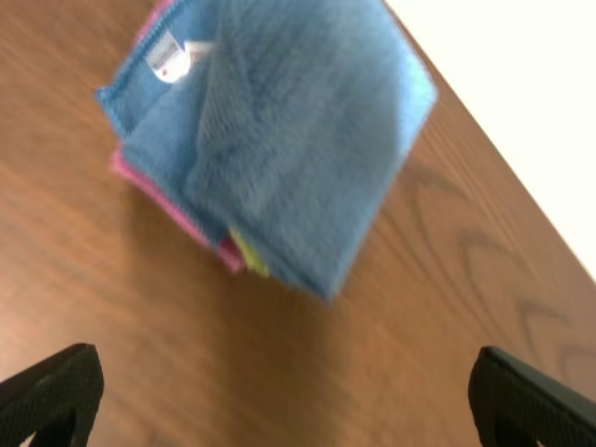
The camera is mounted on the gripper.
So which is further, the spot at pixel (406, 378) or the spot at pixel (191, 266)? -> The spot at pixel (406, 378), it's more distant.
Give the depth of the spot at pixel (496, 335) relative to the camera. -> It's 39.2 centimetres away.
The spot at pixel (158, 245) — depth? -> The camera is 23.2 centimetres from the spot at pixel (158, 245).
